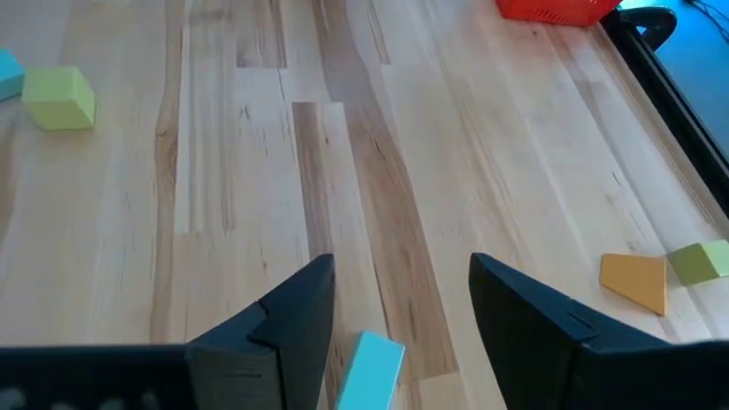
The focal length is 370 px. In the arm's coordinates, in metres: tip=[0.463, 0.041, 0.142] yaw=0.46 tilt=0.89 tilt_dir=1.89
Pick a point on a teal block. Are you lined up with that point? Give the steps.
Teal block: at (370, 383)
Going straight down, the gripper lands at: (347, 348)
Error right in the image ≈ 0.013 m
Error up in the image ≈ -0.022 m
Image right, in the arm's axes = (cos(yaw), sin(yaw)) = (cos(0.46), sin(0.46)) = (0.896, 0.444)
Image up, in the arm's axes = (-sin(yaw), cos(yaw)) = (-0.444, 0.896)
Move = error right × image right + error up × image up = 0.013 × (0.896, 0.444) + (-0.022) × (-0.444, 0.896) = (0.021, -0.014) m
Goal = tip + move = (0.463, 0.041) + (0.021, -0.014) = (0.484, 0.027) m
Distance to move = √(0.021² + (-0.014)²) = 0.025 m
Lined up (within 0.02 m)? 0.025 ≥ 0.02, so no
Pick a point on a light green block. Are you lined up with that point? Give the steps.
Light green block: at (59, 100)
Going straight down, the gripper lands at: (347, 348)
Error right in the image ≈ -0.201 m
Error up in the image ≈ 0.139 m
Image right, in the arm's axes = (cos(yaw), sin(yaw)) = (cos(0.46), sin(0.46)) = (0.896, 0.444)
Image up, in the arm's axes = (-sin(yaw), cos(yaw)) = (-0.444, 0.896)
Move = error right × image right + error up × image up = -0.201 × (0.896, 0.444) + 0.139 × (-0.444, 0.896) = (-0.242, 0.035) m
Goal = tip + move = (0.463, 0.041) + (-0.242, 0.035) = (0.221, 0.076) m
Distance to move = √((-0.242)² + 0.035²) = 0.245 m
Lined up (within 0.02 m)? 0.245 ≥ 0.02, so no
